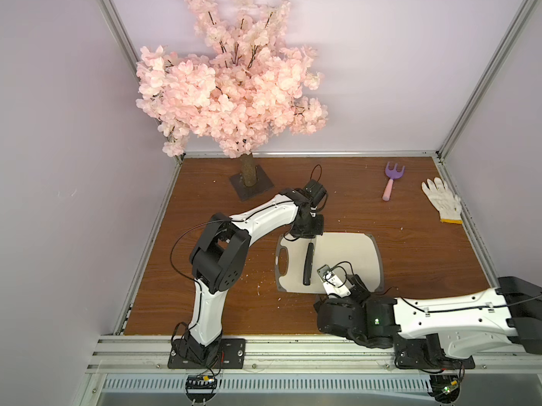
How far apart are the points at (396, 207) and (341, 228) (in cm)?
23.1
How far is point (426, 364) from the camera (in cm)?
72.6
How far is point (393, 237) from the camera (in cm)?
97.4
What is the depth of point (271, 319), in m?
0.81
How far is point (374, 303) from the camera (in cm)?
55.2
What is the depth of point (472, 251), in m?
0.94
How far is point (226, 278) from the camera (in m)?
0.52
